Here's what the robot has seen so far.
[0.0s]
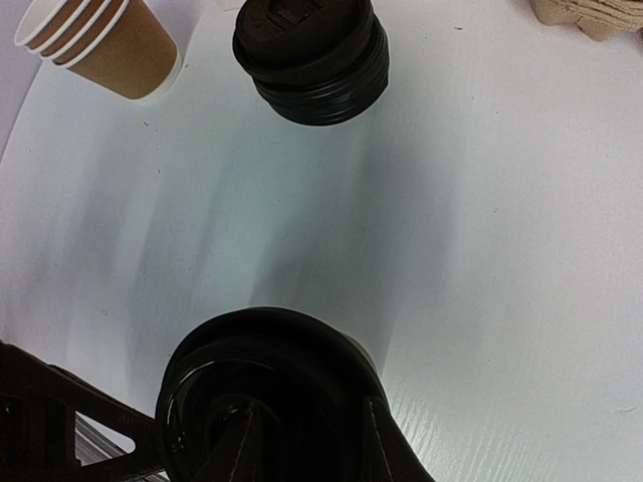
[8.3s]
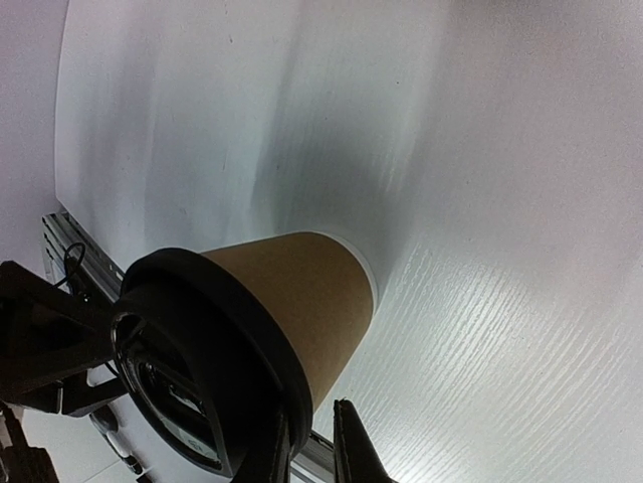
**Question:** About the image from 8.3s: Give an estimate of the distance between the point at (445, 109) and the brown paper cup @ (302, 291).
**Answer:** 9 cm

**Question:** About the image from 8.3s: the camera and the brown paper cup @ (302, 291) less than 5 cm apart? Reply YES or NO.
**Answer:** NO

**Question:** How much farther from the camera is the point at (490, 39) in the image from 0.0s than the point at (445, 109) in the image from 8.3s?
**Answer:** 7 cm

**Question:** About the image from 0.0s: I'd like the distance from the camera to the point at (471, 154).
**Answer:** 19 cm

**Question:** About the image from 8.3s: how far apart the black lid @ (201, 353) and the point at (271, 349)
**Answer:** 2 cm

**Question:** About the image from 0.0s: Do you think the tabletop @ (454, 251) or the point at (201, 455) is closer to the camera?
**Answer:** The point at (201, 455)

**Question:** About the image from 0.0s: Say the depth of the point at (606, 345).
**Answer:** 15 cm

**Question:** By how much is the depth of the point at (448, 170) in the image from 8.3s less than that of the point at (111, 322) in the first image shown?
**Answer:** 11 cm

